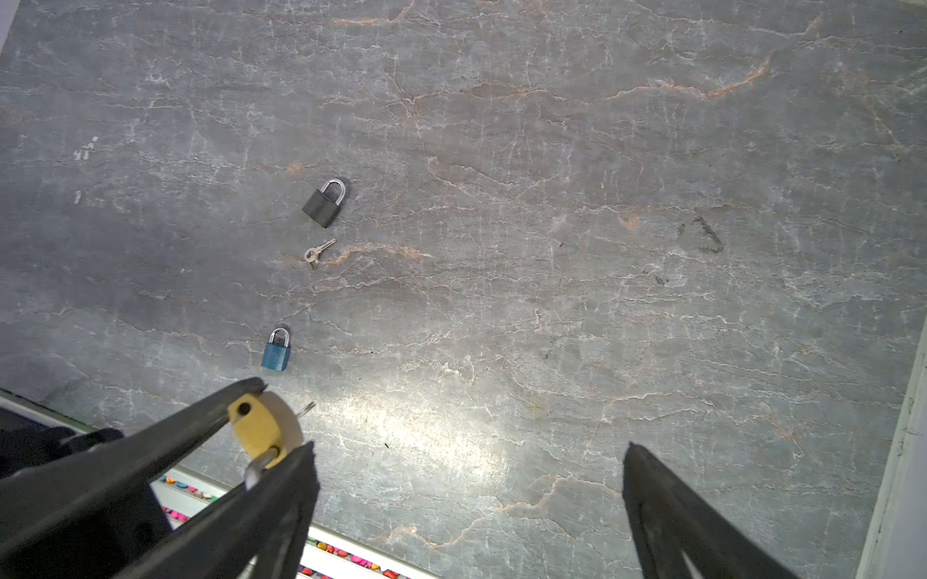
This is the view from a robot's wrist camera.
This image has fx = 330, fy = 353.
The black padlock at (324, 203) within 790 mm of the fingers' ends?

Yes

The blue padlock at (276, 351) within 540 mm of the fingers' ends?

Yes

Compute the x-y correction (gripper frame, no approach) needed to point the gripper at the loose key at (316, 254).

167 mm to the left / 54 mm down

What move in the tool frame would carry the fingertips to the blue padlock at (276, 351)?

208 mm to the left / 141 mm down / 226 mm forward

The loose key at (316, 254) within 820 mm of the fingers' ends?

Yes

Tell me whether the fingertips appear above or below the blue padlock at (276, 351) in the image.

Below

